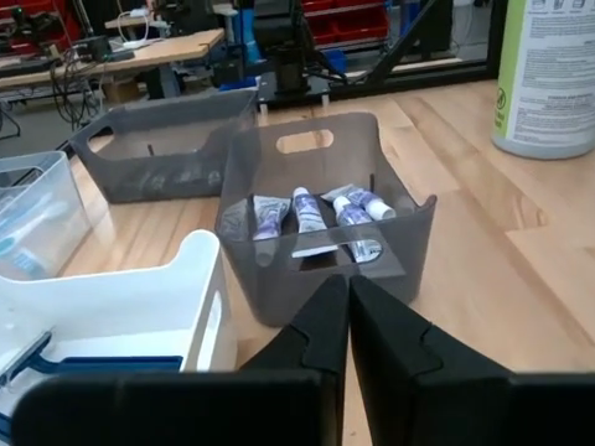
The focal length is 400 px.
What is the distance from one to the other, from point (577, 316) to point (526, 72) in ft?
0.857

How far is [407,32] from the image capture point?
2.138 ft

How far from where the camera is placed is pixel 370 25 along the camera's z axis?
3.801 m

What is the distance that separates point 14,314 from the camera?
0.940ft

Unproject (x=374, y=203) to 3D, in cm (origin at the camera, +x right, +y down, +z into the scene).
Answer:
(6.7, -1.6, 34.5)

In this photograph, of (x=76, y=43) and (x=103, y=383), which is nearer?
(x=103, y=383)

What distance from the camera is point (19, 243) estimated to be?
354 millimetres

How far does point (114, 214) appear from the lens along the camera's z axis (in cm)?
46.2

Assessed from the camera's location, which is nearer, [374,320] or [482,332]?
[374,320]

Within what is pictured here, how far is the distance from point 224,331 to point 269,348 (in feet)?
0.578

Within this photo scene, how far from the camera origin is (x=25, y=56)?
218.3 centimetres

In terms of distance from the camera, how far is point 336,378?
2.39 inches

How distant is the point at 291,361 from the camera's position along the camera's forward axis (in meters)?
0.062

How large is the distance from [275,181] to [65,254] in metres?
0.219

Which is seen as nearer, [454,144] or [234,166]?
[234,166]

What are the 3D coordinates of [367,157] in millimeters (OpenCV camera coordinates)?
(71, -65, 402)

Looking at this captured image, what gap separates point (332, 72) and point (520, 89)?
0.403 metres
